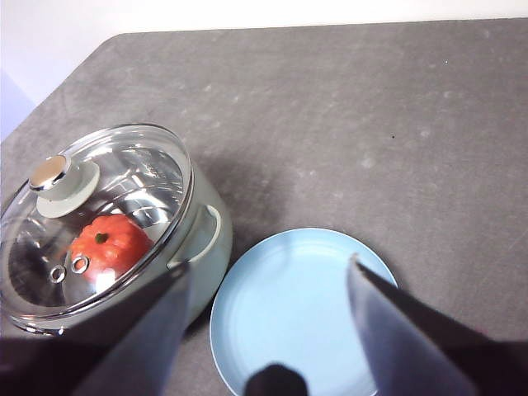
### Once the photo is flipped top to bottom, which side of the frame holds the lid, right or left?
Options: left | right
left

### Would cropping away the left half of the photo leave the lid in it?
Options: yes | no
no

